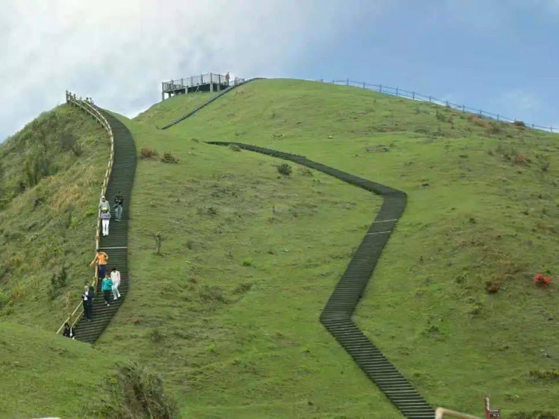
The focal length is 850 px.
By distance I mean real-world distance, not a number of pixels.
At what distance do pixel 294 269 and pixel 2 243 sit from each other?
18.6 meters

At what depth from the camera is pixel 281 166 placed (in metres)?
63.8

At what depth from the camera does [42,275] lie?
143 feet

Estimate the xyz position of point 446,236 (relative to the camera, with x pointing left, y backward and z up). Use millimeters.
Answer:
(-9513, -48500, -1539)

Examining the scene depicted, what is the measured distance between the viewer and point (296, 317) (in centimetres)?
4074

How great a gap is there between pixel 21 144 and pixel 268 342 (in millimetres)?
45176

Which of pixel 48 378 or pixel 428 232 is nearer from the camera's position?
pixel 48 378

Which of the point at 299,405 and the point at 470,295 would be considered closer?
the point at 299,405

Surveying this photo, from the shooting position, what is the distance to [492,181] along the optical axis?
6009 cm

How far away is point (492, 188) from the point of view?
191ft

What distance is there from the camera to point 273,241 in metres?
49.9

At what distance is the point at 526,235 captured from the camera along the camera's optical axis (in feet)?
158

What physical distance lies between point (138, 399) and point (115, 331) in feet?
41.0

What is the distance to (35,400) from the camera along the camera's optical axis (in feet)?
67.0

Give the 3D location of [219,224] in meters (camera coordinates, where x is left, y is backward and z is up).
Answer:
(3.57, -50.83, -0.89)

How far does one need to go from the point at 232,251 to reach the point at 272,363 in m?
12.9

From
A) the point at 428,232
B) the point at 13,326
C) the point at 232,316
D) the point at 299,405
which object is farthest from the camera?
the point at 428,232

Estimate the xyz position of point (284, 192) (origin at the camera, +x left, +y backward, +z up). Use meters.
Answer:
(-0.34, -58.92, 1.19)

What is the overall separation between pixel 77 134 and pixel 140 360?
40047mm

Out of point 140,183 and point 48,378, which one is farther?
point 140,183

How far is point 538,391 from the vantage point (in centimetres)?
3417

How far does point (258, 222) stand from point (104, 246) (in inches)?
453

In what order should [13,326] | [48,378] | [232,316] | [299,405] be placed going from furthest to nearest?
1. [232,316]
2. [299,405]
3. [13,326]
4. [48,378]
